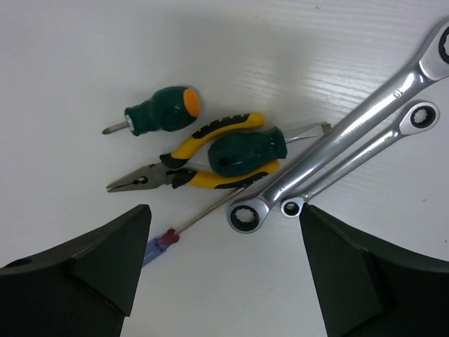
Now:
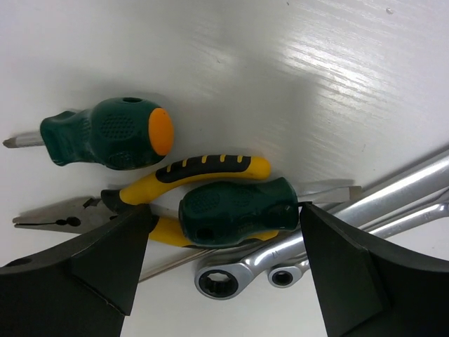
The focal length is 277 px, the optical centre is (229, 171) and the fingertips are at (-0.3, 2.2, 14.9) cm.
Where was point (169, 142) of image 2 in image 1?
[198, 108]
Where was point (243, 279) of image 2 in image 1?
[262, 212]
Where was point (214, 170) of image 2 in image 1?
[227, 124]
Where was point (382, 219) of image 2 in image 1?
[355, 149]
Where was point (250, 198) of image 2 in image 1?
[253, 140]
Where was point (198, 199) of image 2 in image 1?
[218, 143]
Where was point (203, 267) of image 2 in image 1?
[232, 204]
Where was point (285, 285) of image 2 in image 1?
[293, 214]
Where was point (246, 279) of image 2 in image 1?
[264, 212]
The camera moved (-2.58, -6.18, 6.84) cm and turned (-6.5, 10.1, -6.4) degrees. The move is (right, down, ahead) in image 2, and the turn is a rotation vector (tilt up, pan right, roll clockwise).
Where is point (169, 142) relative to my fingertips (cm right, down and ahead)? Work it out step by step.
Same point in image 1: (198, 108)
Lens distortion: small
With the camera's turn undone = (198, 108) rotated by (6.5, -10.1, 6.4) degrees = (155, 65)
Parallax in y = 65 - 142 = -77 px
Pixels from centre = 65 - 171 = -106 px
Depth = (focal length · move down - pixels from centre · move ahead) / parallax = (277 · (-6.18) - (-106) · 6.84) / (-77) = (-1711.86 - (-725.04)) / (-77) = -986.82 / (-77) = 12.8 cm
Right of the camera = (x - centre x) · depth / focal length = (169 - 229) · 12.8 / 277 = -2.8 cm
Down from the camera = (y - centre y) · depth / focal length = (142 - 171) · 12.8 / 277 = -1.3 cm
From the fingertips = (right, down, depth) - fingertips = (-2.8, -1.3, 12.8) - (-0.3, 2.2, 14.9) = (-2.5, -3.5, -2.1) cm
Would closing now pinch that exact spot? no
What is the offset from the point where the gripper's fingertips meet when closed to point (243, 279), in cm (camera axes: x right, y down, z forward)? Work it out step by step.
Same point in image 1: (262, 212)
Lens distortion: small
With the camera's turn undone = (262, 212) rotated by (6.5, -10.1, 6.4) degrees = (210, 181)
Parallax in y = 181 - 279 = -98 px
Pixels from centre = 181 - 171 = 10 px
Depth = (focal length · move down - pixels from centre · move ahead) / parallax = (277 · (-6.18) - 10 · 6.84) / (-98) = (-1711.86 - 68.4) / (-98) = -1780.26 / (-98) = 18.2 cm
Right of the camera = (x - centre x) · depth / focal length = (243 - 229) · 18.2 / 277 = 0.9 cm
Down from the camera = (y - centre y) · depth / focal length = (279 - 171) · 18.2 / 277 = 7.1 cm
From the fingertips = (right, down, depth) - fingertips = (0.9, 7.1, 18.2) - (-0.3, 2.2, 14.9) = (1.2, 4.9, 3.3) cm
Would closing now pinch that exact spot? no
